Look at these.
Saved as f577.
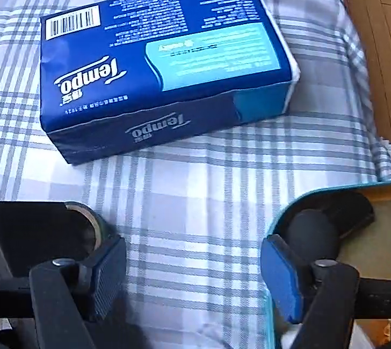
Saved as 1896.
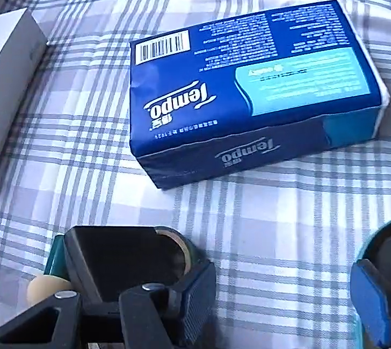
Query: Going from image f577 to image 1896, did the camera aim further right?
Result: No
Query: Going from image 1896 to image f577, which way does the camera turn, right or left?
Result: Right
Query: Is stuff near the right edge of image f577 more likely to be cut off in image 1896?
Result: Yes
